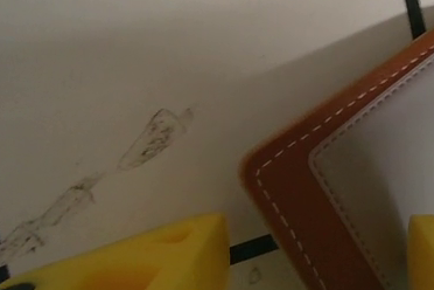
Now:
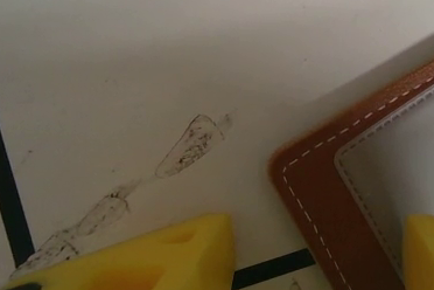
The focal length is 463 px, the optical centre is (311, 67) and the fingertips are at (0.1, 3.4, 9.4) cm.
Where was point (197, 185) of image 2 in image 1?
[160, 176]
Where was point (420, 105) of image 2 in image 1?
[387, 101]
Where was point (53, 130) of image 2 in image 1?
[17, 124]
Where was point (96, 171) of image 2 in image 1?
[60, 164]
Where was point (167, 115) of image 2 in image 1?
[129, 109]
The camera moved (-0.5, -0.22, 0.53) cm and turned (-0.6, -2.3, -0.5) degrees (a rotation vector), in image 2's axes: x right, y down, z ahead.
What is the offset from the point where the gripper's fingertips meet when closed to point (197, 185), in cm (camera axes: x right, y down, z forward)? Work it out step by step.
In image 1: (160, 176)
Lens distortion: small
Corrected for the turn = (160, 176) rotated by (0.6, 2.3, 0.5) degrees = (180, 168)
Disparity in x = 180 − 197 = -17 px
Pixels from centre = 180 − 311 = -131 px
Depth = (focal length × move right − pixels from centre × move ahead) ÷ disparity = (463 × (-0.5) − (-131) × 0.53) ÷ (-17) = (-231.5 − (-69.43)) ÷ (-17) = -162.07 ÷ (-17) = 9.5 cm
Right of the camera = (x − centre x) × depth ÷ focal length = (197 − 311) × 9.5 ÷ 463 = -2.3 cm
Down from the camera = (y − centre y) × depth ÷ focal length = (185 − 67) × 9.5 ÷ 463 = 2.4 cm
Offset = (right, down, depth) − fingertips = (-2.3, 2.4, 9.5) − (0.1, 3.4, 9.4) = (-2.4, -1.0, 0.1) cm
If I closed now, would that point be between the fingertips? maybe
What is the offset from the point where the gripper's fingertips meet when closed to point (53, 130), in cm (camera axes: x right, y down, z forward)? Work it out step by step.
In image 1: (17, 124)
Lens distortion: small
Corrected for the turn = (17, 124) rotated by (0.6, 2.3, 0.5) degrees = (42, 115)
Disparity in y = 115 − 130 = -15 px
Pixels from centre = 115 − 67 = 48 px
Depth = (focal length × move down − pixels from centre × move ahead) ÷ disparity = (463 × (-0.22) − 48 × 0.53) ÷ (-15) = (-101.86 − 25.44) ÷ (-15) = -127.3 ÷ (-15) = 8.5 cm
Right of the camera = (x − centre x) × depth ÷ focal length = (53 − 311) × 8.5 ÷ 463 = -4.7 cm
Down from the camera = (y − centre y) × depth ÷ focal length = (130 − 67) × 8.5 ÷ 463 = 1.2 cm
Offset = (right, down, depth) − fingertips = (-4.7, 1.2, 8.5) − (0.1, 3.4, 9.4) = (-4.8, -2.2, -0.9) cm
If I closed now, would that point be between the fingertips? no
